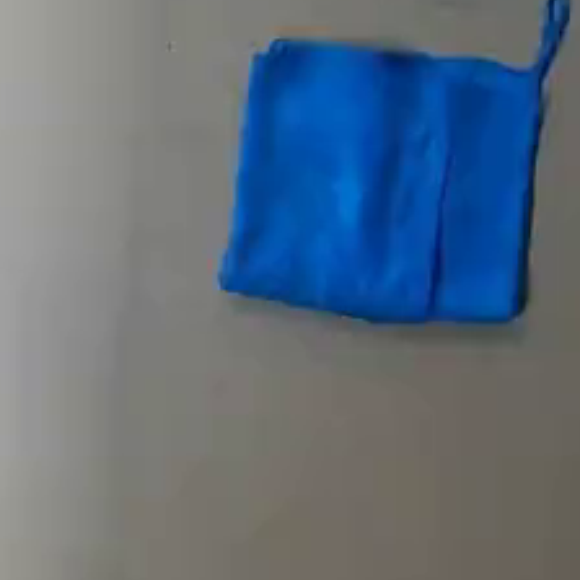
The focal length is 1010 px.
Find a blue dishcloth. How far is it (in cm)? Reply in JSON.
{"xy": [389, 161], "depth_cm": 57.1}
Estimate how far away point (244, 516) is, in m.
0.61
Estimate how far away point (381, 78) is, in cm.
56.4
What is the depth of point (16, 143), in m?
0.58
